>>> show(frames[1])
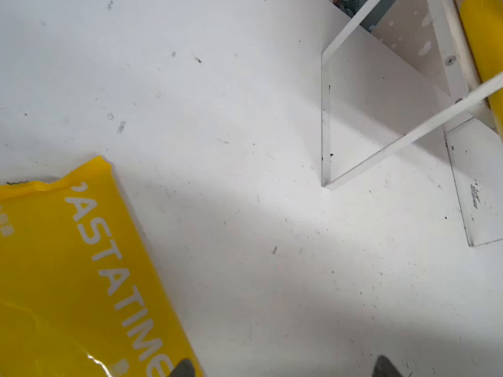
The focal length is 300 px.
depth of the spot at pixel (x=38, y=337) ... 16.6 centimetres
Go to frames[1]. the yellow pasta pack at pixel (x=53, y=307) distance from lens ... 17.1 centimetres
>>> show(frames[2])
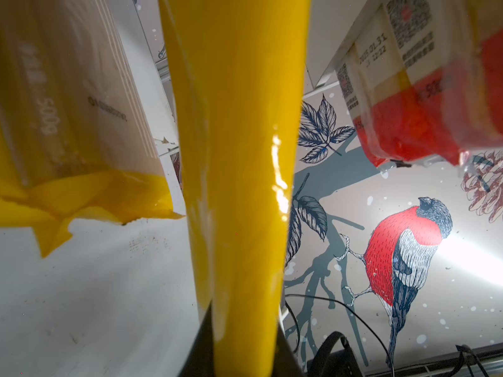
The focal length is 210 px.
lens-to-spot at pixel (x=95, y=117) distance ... 8.6 centimetres
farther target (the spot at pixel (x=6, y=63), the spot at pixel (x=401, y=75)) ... The spot at pixel (x=401, y=75)
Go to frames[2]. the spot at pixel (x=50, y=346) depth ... 19.6 centimetres
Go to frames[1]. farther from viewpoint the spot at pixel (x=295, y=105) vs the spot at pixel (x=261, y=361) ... The spot at pixel (x=295, y=105)
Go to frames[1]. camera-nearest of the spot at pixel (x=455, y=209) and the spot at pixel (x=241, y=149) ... The spot at pixel (x=241, y=149)
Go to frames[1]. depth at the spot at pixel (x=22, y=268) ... 17.2 centimetres
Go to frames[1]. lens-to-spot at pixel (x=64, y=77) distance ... 24.9 centimetres
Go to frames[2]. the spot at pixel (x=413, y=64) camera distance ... 10.9 centimetres
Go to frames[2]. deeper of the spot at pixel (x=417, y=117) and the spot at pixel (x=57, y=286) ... The spot at pixel (x=57, y=286)
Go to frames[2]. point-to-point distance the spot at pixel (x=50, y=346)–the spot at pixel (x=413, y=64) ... 35.1 centimetres
